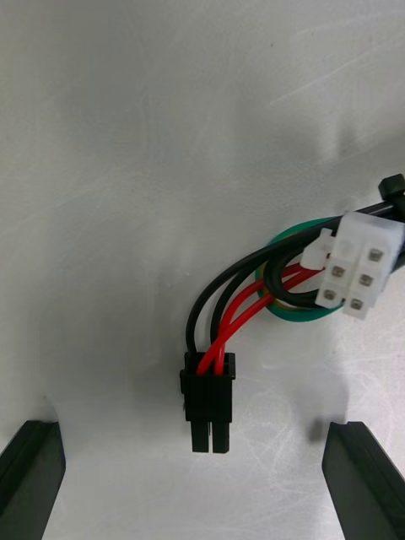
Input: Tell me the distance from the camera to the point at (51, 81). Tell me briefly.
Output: Somewhere near 2.8in.
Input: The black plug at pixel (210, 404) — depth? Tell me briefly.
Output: 3.5in.
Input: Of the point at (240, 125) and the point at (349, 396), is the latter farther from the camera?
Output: Yes
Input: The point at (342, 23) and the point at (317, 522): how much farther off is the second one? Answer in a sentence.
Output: It's 1.9in deeper.
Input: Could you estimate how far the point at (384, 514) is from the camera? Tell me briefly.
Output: Looks like 2.8in.
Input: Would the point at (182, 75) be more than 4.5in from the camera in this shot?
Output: No
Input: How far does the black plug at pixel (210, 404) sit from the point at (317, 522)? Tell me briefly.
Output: About 3.0in.
